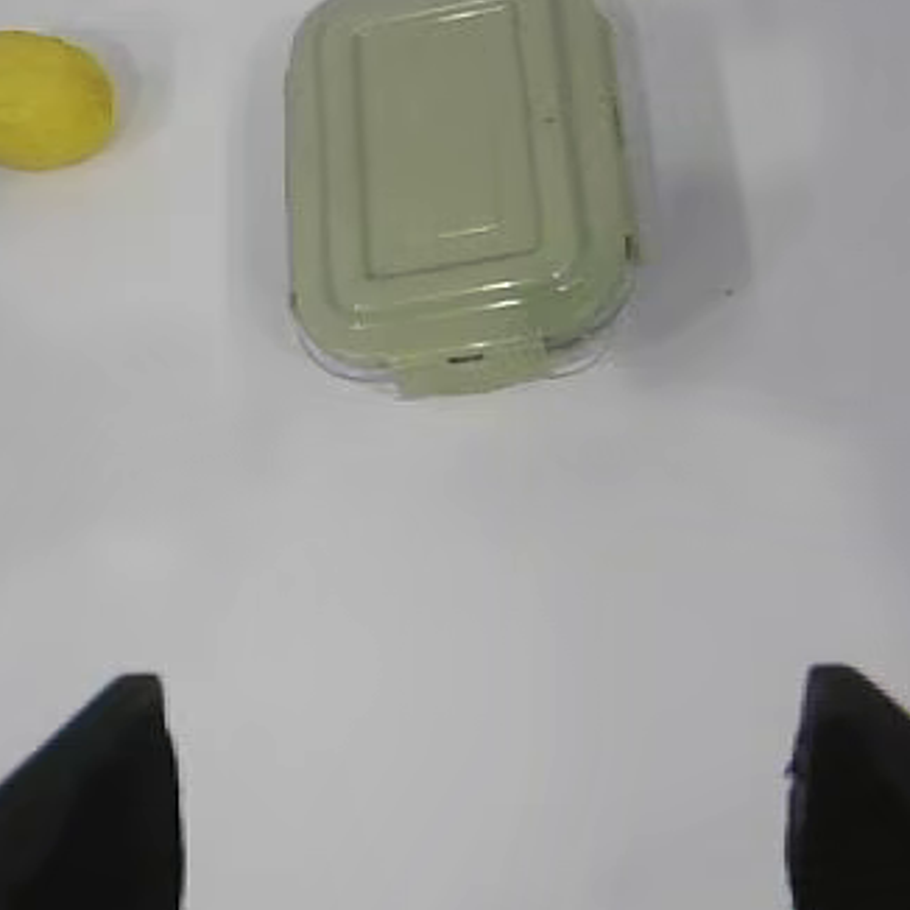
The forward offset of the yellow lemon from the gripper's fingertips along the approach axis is 41 cm.
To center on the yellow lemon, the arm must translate left.
